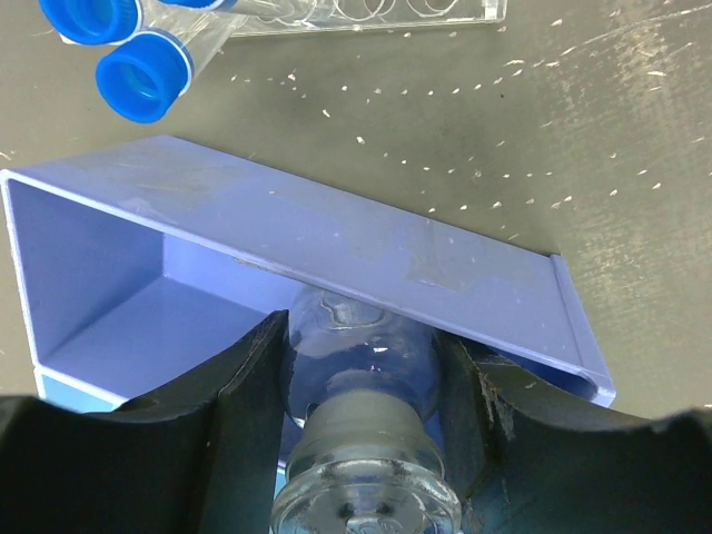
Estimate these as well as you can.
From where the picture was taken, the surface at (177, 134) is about 178 millimeters away.
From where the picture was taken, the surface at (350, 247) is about 128 millimeters away.
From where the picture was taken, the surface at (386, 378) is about 108 millimeters away.
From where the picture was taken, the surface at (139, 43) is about 77 millimeters away.
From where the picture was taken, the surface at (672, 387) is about 175 millimeters away.
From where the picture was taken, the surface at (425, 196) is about 164 millimeters away.
